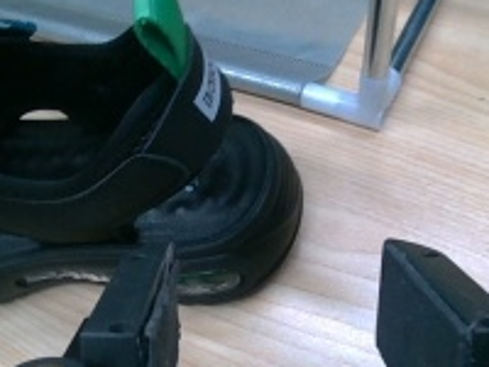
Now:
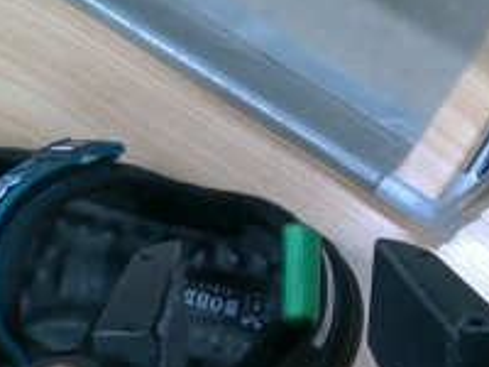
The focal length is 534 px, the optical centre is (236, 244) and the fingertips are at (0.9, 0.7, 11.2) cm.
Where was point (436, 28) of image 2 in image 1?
out of view
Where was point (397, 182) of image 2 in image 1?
[317, 86]
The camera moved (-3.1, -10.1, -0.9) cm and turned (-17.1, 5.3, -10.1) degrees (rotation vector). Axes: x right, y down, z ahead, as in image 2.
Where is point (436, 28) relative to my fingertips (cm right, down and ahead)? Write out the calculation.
Match in image 1: out of view, so can't triangulate
Depth by eye ≈ 23.6 cm
Right of the camera = (x - centre x) * depth / focal length = (436 - 236) * 23.6 / 534 = 8.8 cm
Down from the camera = (y - centre y) * depth / focal length = (28 - 244) * 23.6 / 534 = -9.5 cm
Offset = (right, down, depth) - fingertips = (8.8, -9.5, 23.6) - (0.9, 0.7, 11.2) = (7.9, -10.2, 12.4) cm
Is that point where the fingertips would close? no
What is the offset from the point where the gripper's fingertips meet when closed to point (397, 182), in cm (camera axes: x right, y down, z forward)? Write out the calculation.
Match in image 1: (317, 86)
Lens distortion: small
Corrected for the turn = (317, 86) rotated by (17.1, -5.3, 10.1) degrees = (320, -90)
Parallax in y = -90 - 182 = -272 px
Pixels from centre = -90 - 244 = -334 px
Depth = (focal length * move down - pixels from centre * move ahead) / parallax = (534 * (-10.1) - (-334) * (-0.9)) / (-272) = (-5393.4 - 300.6) / (-272) = -5694 / (-272) = 20.9 cm
Right of the camera = (x - centre x) * depth / focal length = (397 - 236) * 20.9 / 534 = 6.3 cm
Down from the camera = (y - centre y) * depth / focal length = (182 - 244) * 20.9 / 534 = -2.4 cm
Offset = (right, down, depth) - fingertips = (6.3, -2.4, 20.9) - (0.9, 0.7, 11.2) = (5.4, -3.1, 9.7) cm
Is that point where the fingertips would close? no
